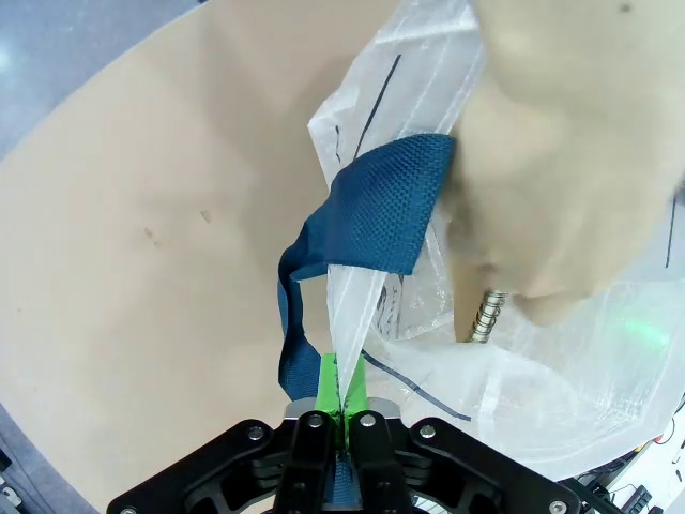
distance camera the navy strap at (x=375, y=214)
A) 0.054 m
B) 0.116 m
B
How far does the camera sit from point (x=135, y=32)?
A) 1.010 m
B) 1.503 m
A
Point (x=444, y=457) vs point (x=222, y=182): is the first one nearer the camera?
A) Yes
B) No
A
